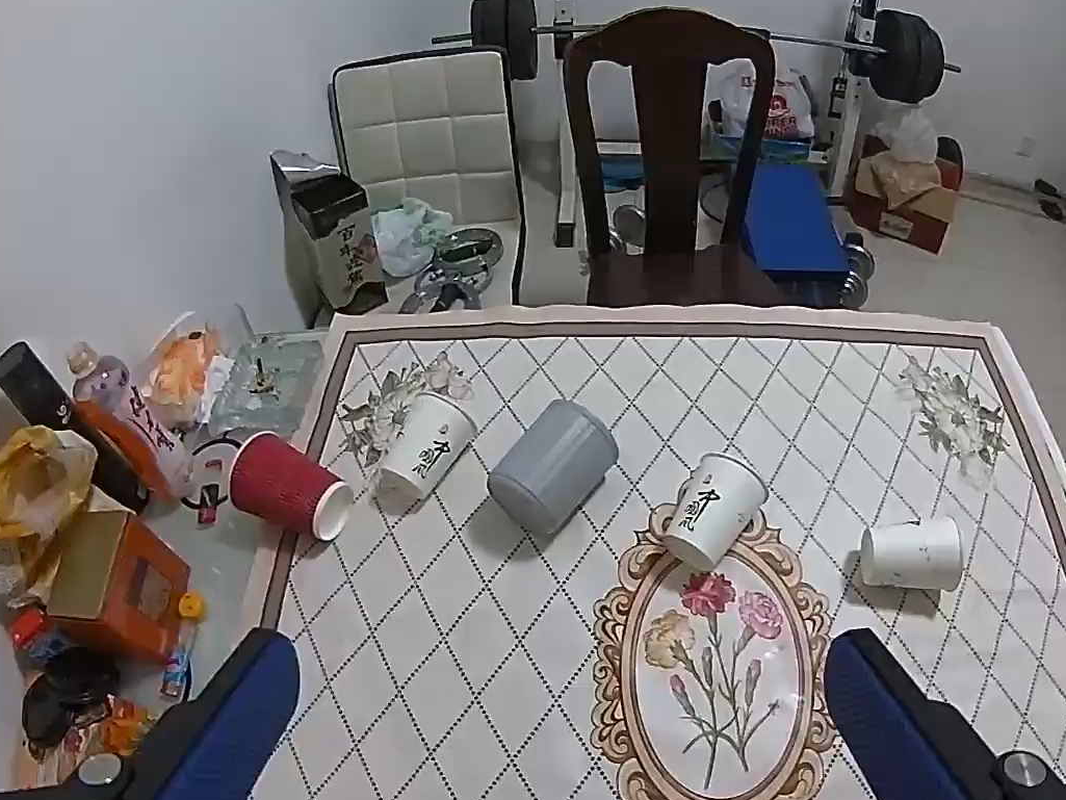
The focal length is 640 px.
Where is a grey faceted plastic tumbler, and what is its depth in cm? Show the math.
Pixel: (551, 466)
Opposite edges: (511, 517), (597, 418)
Apparent span = √((597 - 511)² + (517 - 418)²) = 131 px
Actual span ≈ 12.1 cm
Depth = focal length · actual span / apparent span = 640 · 12.1 / 131 = 59.1 cm
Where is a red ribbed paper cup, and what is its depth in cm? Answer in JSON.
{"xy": [284, 485], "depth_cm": 57.7}
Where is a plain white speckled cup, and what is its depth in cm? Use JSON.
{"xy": [910, 552], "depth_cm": 50.8}
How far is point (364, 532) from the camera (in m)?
0.62
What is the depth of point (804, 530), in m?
0.59
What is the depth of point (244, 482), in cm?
57.7
